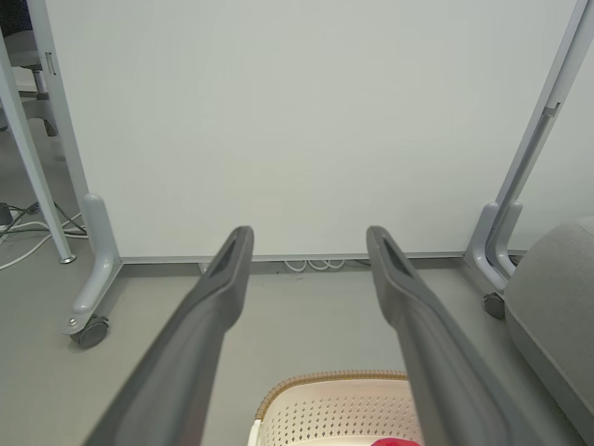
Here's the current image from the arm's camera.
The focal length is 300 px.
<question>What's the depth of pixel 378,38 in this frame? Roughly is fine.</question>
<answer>53 centimetres</answer>
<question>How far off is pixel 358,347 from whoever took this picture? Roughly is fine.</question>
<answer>65 centimetres</answer>
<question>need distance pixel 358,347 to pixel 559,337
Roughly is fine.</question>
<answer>37 centimetres</answer>
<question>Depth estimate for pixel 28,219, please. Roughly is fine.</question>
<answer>96 centimetres</answer>
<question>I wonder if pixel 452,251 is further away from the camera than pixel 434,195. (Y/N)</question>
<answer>Y</answer>
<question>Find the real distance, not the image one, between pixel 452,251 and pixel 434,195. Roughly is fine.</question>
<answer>21 centimetres</answer>
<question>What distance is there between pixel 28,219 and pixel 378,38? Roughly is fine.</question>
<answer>111 centimetres</answer>
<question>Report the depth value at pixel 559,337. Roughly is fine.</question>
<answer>48 centimetres</answer>
